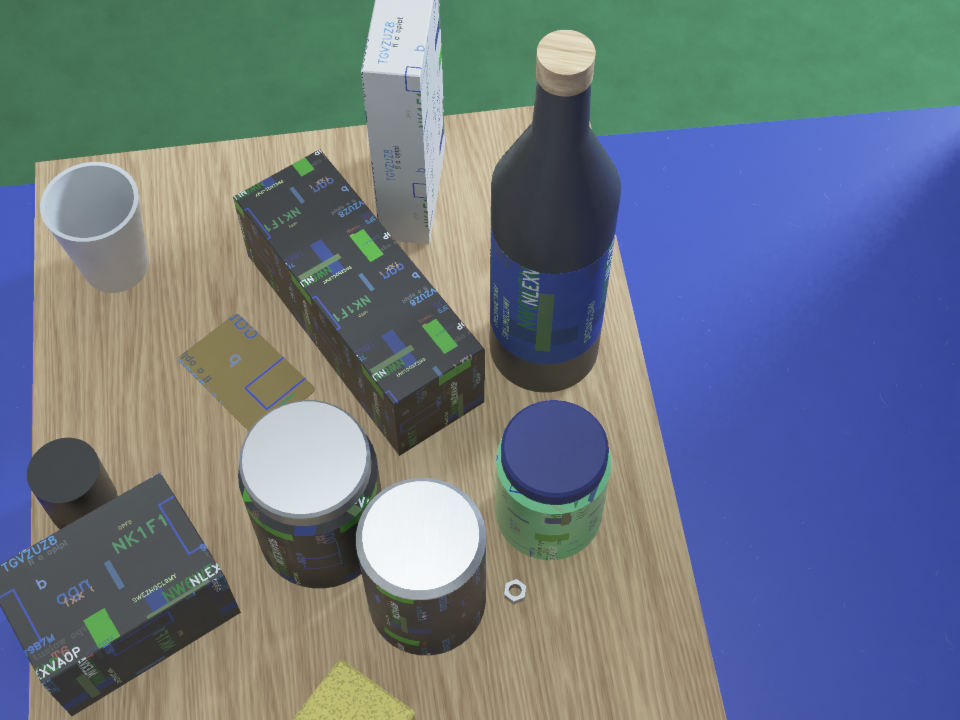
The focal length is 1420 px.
I need the depth offset of the card @ x=244, y=371 relative to the jar @ x=551, y=479, please.
6 inches
Between the spot at pixel x=954, y=123 and the nut @ x=515, y=585, which is at greater depth?
The spot at pixel x=954, y=123
How far back from the lens is the box @ x=362, y=301?
36 inches
Range to the spot at pixel x=927, y=381?
38 inches
How far from the camera would you say the spot at pixel x=720, y=166 is?
42 inches
Kindly provide the distance between the spot at pixel x=927, y=381 and the jar @ x=551, y=479.
12 inches
